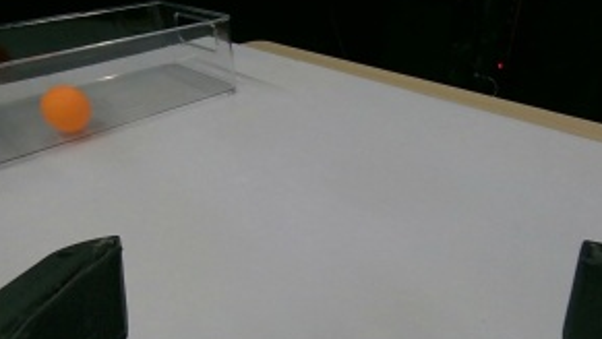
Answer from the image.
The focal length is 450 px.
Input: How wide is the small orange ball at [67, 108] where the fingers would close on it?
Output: The small orange ball at [67, 108]: about 4.0 cm.
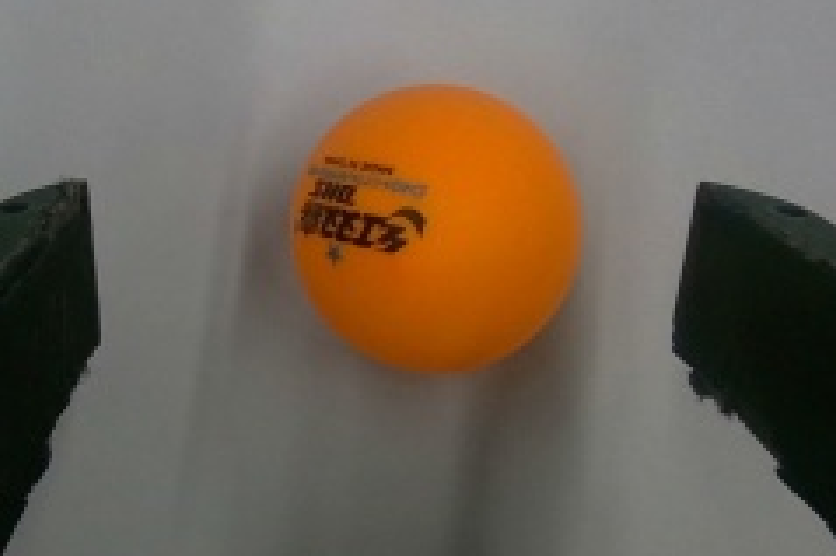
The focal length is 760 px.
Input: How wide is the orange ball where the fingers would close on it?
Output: The orange ball: about 3.8 cm.
